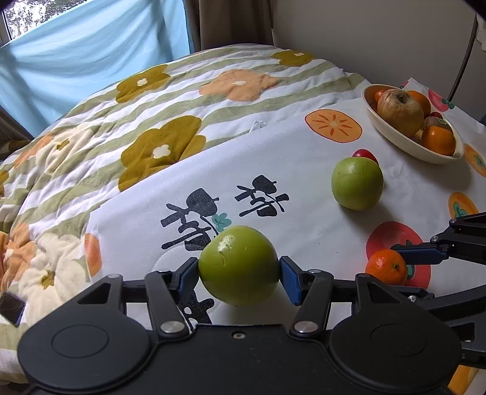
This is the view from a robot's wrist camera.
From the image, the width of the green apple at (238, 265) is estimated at 5.0 cm.
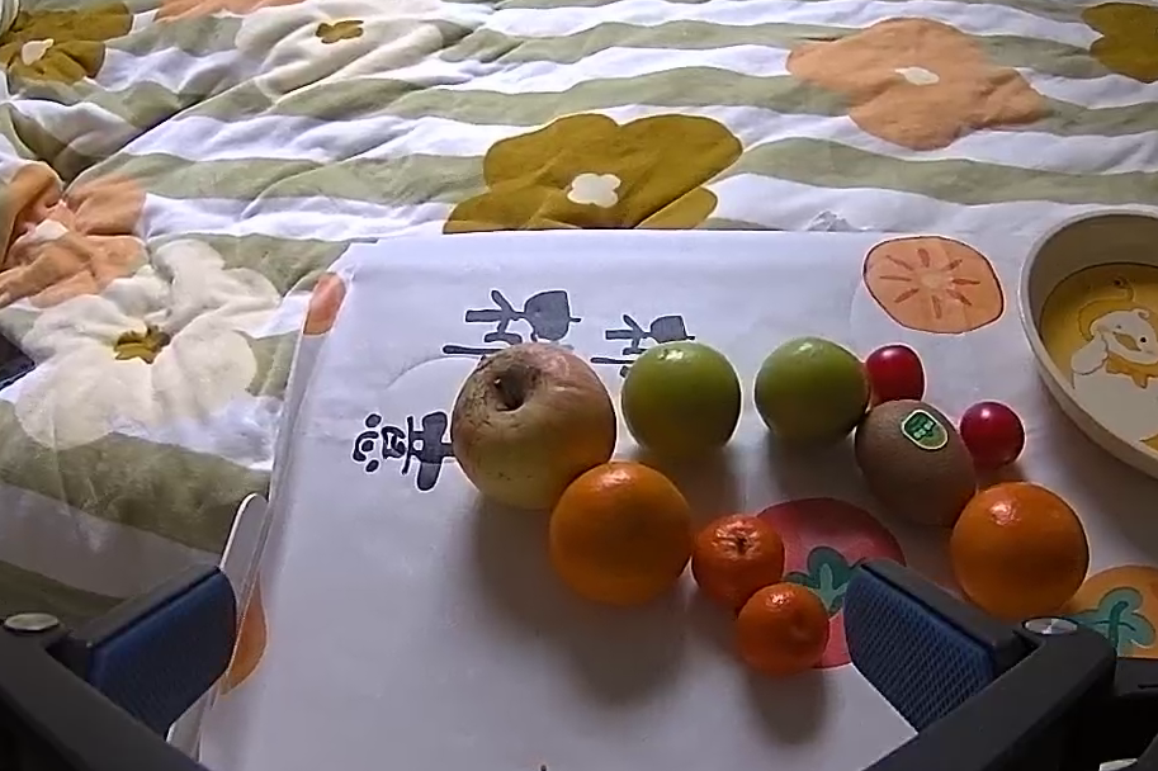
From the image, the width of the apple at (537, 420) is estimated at 7.1 cm.
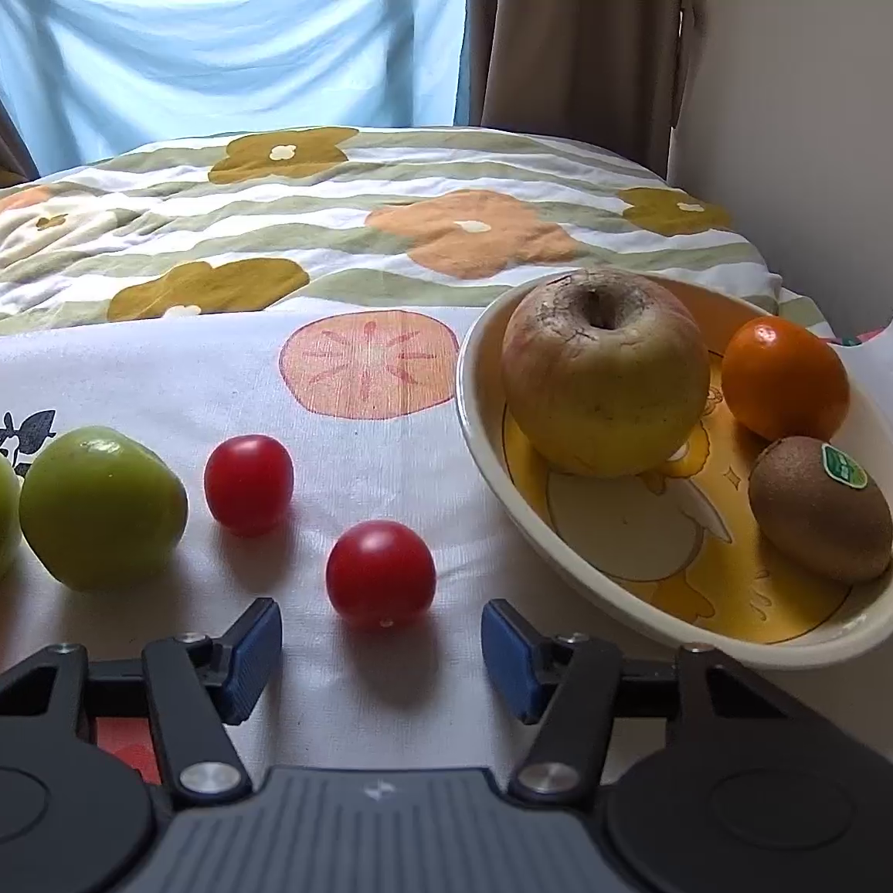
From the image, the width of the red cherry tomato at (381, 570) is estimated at 3.1 cm.
